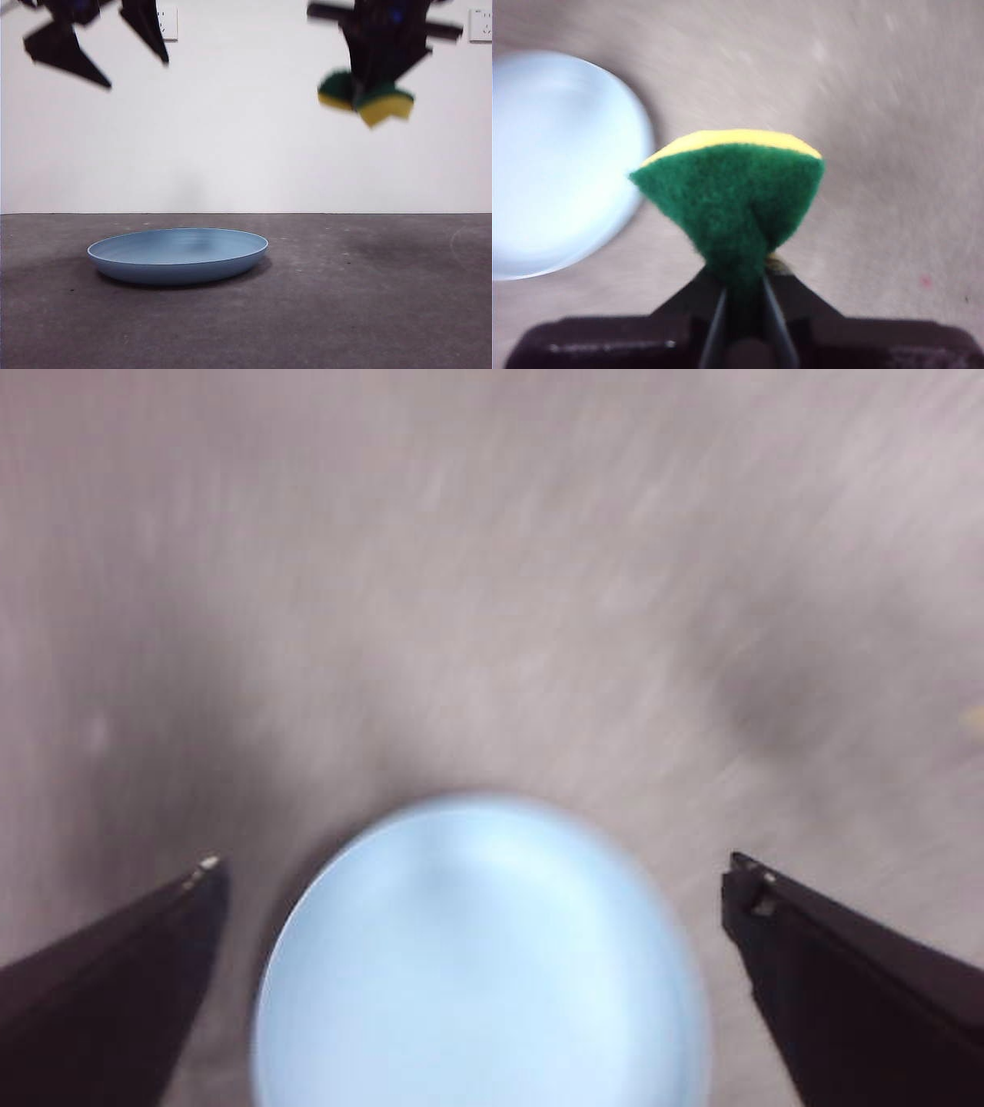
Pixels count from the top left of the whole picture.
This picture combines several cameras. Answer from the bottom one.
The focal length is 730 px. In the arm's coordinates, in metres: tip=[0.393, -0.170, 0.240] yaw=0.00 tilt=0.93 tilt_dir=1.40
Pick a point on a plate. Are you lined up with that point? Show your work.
Plate: at (482, 967)
Where the gripper would land if lowered straight down: (368, 1063)
Gap right in the image ≈ 0.051 m
Gap up in the image ≈ 0.043 m
Image right, in the arm's axes = (cos(yaw), sin(yaw)) = (cos(0.00), sin(0.00)) = (1.000, 0.000)
Image up, in the arm's axes = (-sin(yaw), cos(yaw)) = (0.000, 1.000)
Move = gap right · image right + gap up · image up = 0.051 · (1.000, 0.000) + 0.043 · (0.000, 1.000) = (0.051, 0.043) m
Goal = tip + move = (0.393, -0.170) + (0.051, 0.043) = (0.444, -0.127) m
Length of the move = √(0.051² + 0.043²) = 0.067 m
Lined up (within 0.02 m)? 0.067 ≥ 0.02, so no
